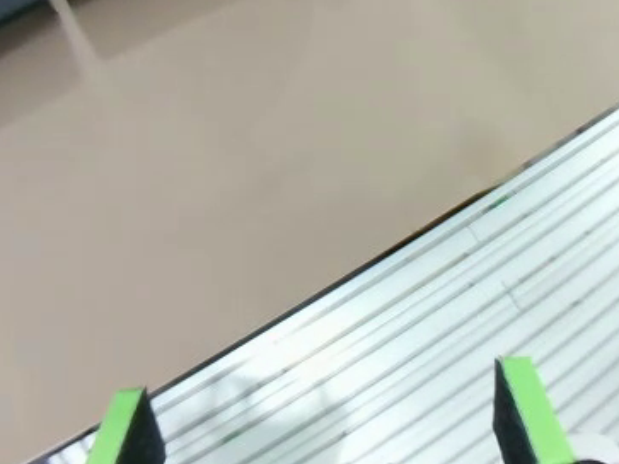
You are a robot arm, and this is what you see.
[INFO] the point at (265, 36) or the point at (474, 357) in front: the point at (265, 36)
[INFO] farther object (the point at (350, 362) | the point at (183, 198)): the point at (350, 362)
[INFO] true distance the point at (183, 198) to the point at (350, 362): 0.258m
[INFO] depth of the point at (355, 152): 0.544m
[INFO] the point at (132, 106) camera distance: 0.530m
